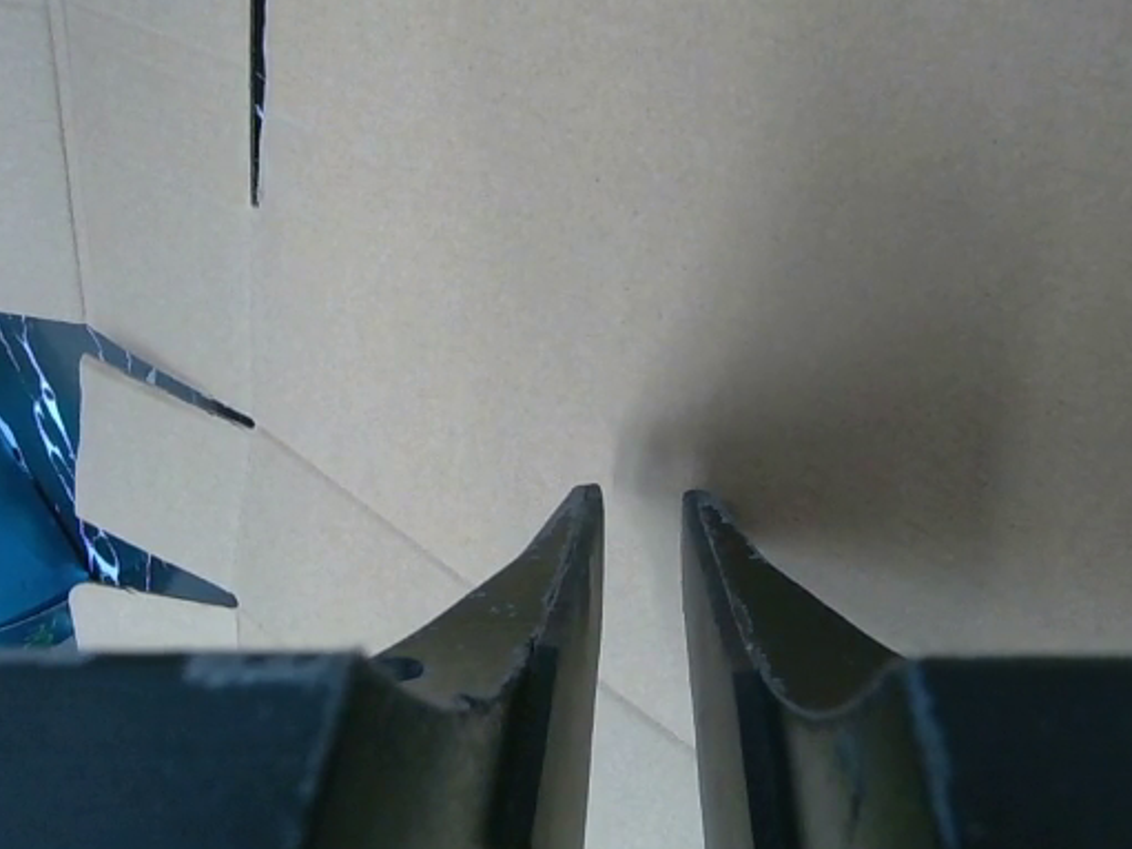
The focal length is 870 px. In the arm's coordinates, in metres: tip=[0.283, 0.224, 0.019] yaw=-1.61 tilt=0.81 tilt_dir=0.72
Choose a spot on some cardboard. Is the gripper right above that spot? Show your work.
Cardboard: pixel (820, 142)
Spot straight below the gripper: (664, 494)
Error right in the picture: about 0.027 m
Error up in the picture: about 0.060 m
Picture right, in the arm's axes = (cos(yaw), sin(yaw)) = (cos(-1.61), sin(-1.61)) = (-0.039, -0.999)
Picture up, in the arm's axes = (-sin(yaw), cos(yaw)) = (0.999, -0.039)
Move = error right * picture right + error up * picture up = 0.027 * (-0.039, -0.999) + 0.060 * (0.999, -0.039) = (0.059, -0.029) m
Target = tip + move = (0.283, 0.224) + (0.059, -0.029) = (0.342, 0.195) m
Length of the move = sqrt(0.059^2 + (-0.029)^2) = 0.066 m
Lined up (within 0.02 m)? 0.066 >= 0.02, so no
